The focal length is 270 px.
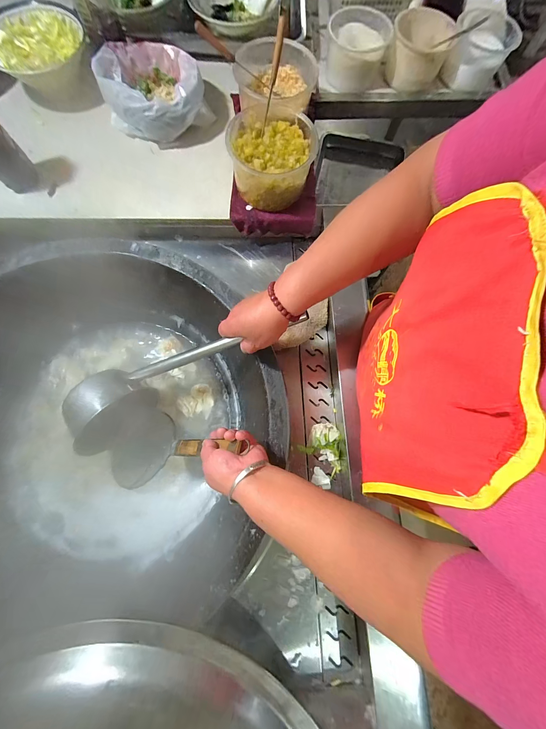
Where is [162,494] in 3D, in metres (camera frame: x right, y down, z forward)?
(-0.216, 0.254, 0.531)

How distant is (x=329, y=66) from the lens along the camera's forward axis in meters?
0.584

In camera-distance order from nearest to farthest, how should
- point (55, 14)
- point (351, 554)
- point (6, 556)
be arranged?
point (351, 554) < point (6, 556) < point (55, 14)

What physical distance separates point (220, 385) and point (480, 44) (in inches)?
36.64

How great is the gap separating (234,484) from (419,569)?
0.682 ft

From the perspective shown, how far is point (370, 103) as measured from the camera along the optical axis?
2.048ft

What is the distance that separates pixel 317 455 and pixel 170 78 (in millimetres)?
807

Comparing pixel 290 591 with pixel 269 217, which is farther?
pixel 269 217

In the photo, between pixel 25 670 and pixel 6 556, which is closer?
pixel 25 670

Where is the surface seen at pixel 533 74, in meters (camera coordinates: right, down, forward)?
(0.188, -0.209, 0.196)

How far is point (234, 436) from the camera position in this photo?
390 mm

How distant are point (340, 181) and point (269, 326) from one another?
1095mm

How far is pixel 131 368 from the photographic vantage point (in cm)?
58.9

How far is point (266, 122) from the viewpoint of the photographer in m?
0.493

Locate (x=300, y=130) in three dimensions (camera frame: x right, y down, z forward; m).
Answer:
(0.049, -0.419, 0.486)

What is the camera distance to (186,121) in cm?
52.2

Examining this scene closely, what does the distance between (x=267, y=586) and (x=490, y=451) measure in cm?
44.4

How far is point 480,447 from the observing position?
0.166m

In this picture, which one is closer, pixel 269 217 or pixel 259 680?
pixel 259 680

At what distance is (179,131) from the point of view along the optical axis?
537mm

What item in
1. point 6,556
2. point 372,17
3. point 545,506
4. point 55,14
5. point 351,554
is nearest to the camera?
point 545,506

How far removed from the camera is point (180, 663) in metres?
0.346

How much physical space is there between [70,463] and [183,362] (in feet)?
1.105
